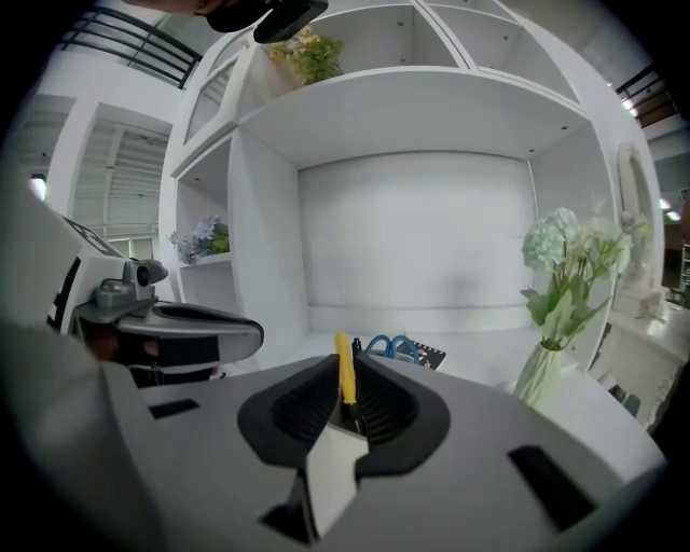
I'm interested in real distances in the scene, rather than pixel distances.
What's the length of the vector from pixel (445, 206) to pixel (487, 211)? No need to be exact.
5 inches.

Find the distance between pixel (487, 211) and the camera. No need to be exact.
13 inches.

Which is closer to the camera if you compare pixel (390, 177) and pixel (299, 201)?
Pixel (390, 177).

depth check: pixel (240, 175) vs pixel (225, 223), which is farther
Pixel (225, 223).

What's the depth to pixel (410, 226)? No need to be exact.
16 inches.

What's the distance to pixel (445, 206) from the camera position? No need to be exact.
14 inches.

Report the point-to-point distance between pixel (390, 177) and pixel (225, 223). No need to be exact.
21 inches.

